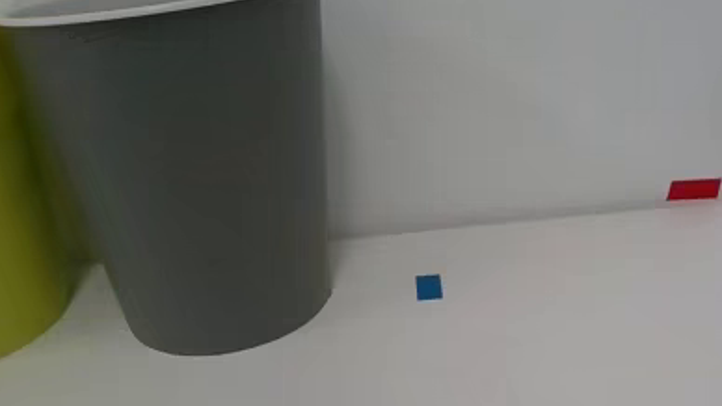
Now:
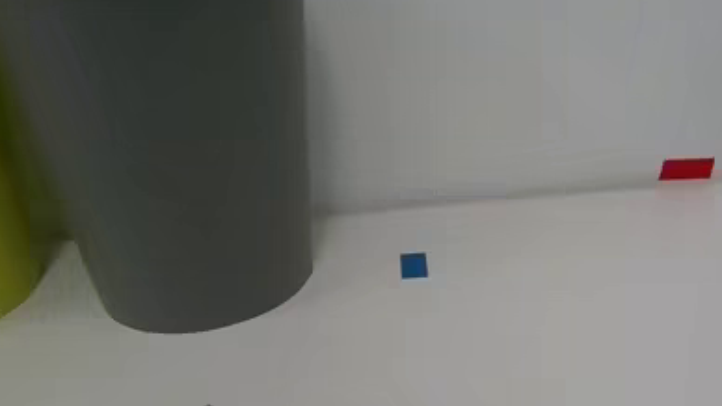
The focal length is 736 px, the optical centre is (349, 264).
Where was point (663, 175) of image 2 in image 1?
[670, 196]
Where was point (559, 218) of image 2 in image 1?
[568, 240]
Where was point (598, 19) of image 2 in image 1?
[603, 47]
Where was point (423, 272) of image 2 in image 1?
[437, 293]
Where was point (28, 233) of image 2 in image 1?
[56, 259]
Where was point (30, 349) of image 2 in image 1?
[61, 371]
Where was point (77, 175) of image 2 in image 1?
[107, 206]
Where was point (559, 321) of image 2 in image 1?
[570, 341]
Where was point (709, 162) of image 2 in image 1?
[717, 183]
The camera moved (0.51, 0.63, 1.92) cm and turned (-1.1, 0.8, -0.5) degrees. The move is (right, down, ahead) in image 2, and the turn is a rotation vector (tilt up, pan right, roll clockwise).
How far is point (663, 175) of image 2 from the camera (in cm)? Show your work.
Match in image 1: (670, 196)
Lens distortion: small
Corrected for the turn = (670, 196) rotated by (1.1, -0.8, 0.5) degrees = (659, 185)
Disparity in y = 185 - 175 = 10 px
Pixels from centre = 185 - 264 = -79 px
Depth = (focal length * move down - pixels from centre * move ahead) / disparity = (736 * 0.63 - (-79) * 1.92) / 10 = (463.68 - (-151.68)) / 10 = 615.36 / 10 = 61.5 cm
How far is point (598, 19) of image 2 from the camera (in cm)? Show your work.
Match in image 1: (603, 47)
Lens distortion: small
Corrected for the turn = (603, 47) rotated by (1.1, -0.8, 0.5) degrees = (595, 35)
Disparity in y = 35 - 19 = 16 px
Pixels from centre = 35 - 264 = -229 px
Depth = (focal length * move down - pixels from centre * move ahead) / disparity = (736 * 0.63 - (-229) * 1.92) / 16 = (463.68 - (-439.68)) / 16 = 903.36 / 16 = 56.5 cm
